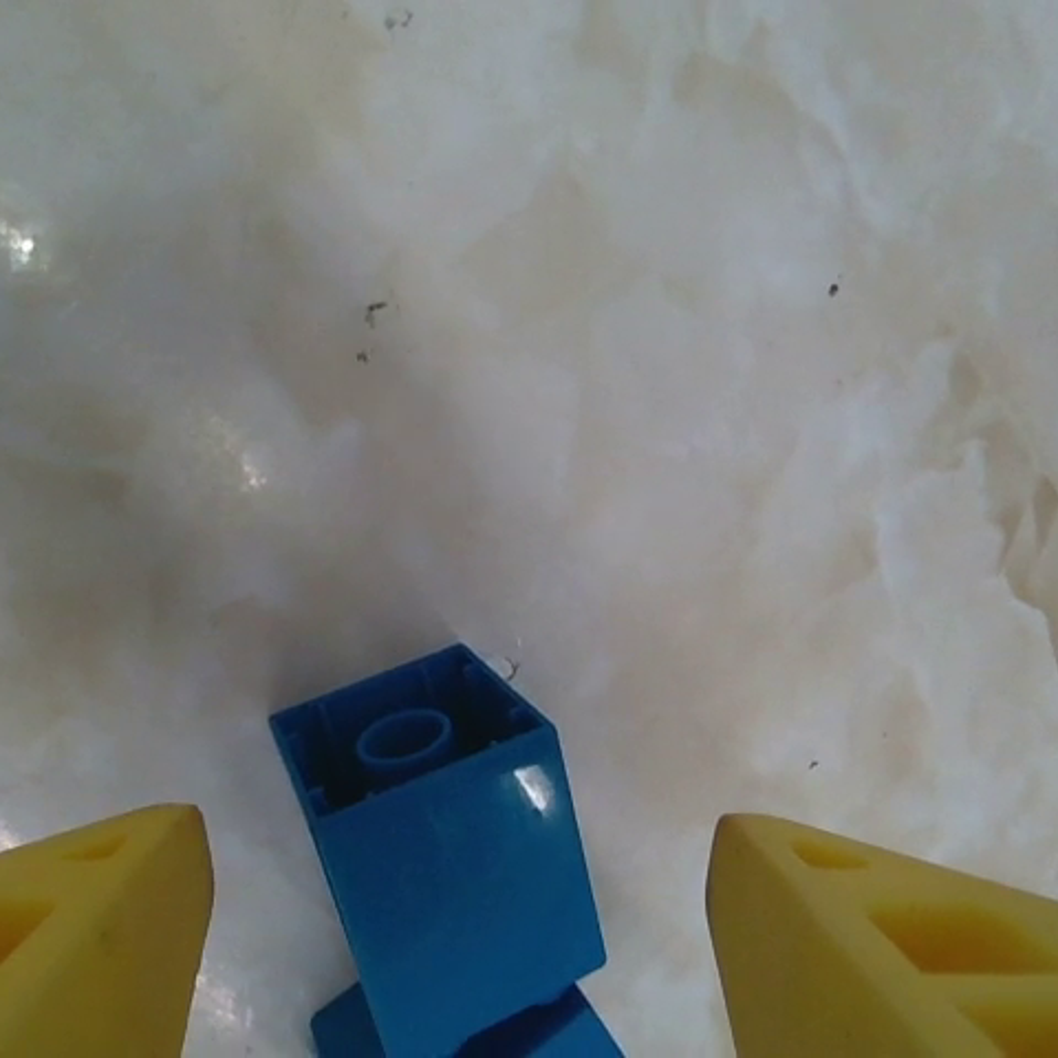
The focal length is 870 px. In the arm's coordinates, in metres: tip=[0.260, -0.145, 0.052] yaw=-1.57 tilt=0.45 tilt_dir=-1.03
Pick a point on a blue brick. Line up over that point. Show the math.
Blue brick: at (439, 823)
Going straight down, the gripper lands at: (431, 813)
Offset right in the image ≈ 0.001 m
Offset up in the image ≈ -0.001 m
Image right, in the arm's axes = (cos(yaw), sin(yaw)) = (cos(-1.57), sin(-1.57)) = (0.001, -1.000)
Image up, in the arm's axes = (-sin(yaw), cos(yaw)) = (1.000, 0.001)
Move = offset right * image right + offset up * image up = 0.001 * (0.001, -1.000) + (-0.001) * (1.000, 0.001) = (-0.001, -0.001) m
New position = tip + move = (0.260, -0.145) + (-0.001, -0.001) = (0.259, -0.146) m
Distance to move = sqrt((-0.001)^2 + (-0.001)^2) = 0.001 m
Lined up already (within 0.02 m)? 0.001 < 0.02, so yes
